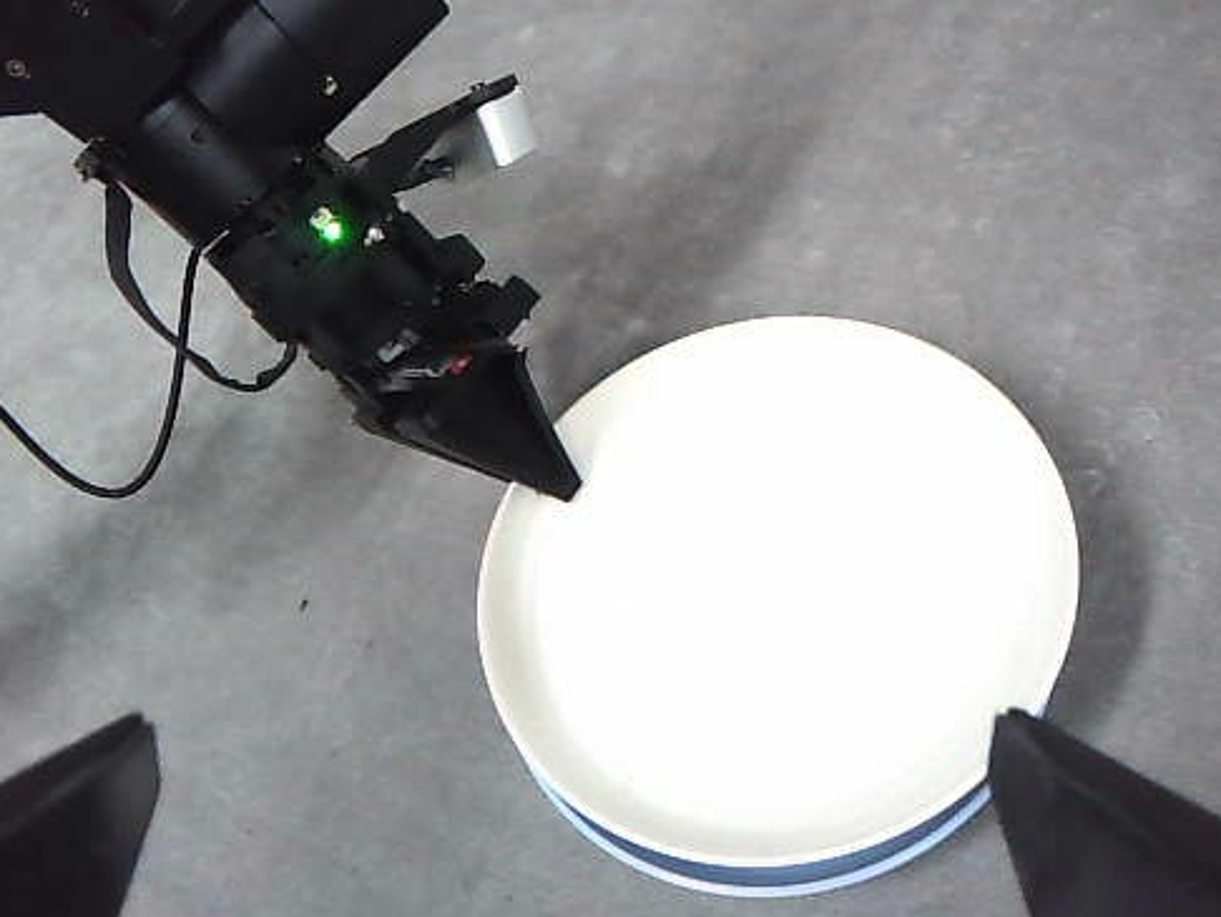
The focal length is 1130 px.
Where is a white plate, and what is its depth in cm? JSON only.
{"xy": [780, 581], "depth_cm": 40.9}
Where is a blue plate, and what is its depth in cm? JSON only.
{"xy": [759, 878], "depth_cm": 35.7}
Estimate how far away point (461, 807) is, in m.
0.43
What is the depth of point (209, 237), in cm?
36.8
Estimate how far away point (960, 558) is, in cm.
38.7
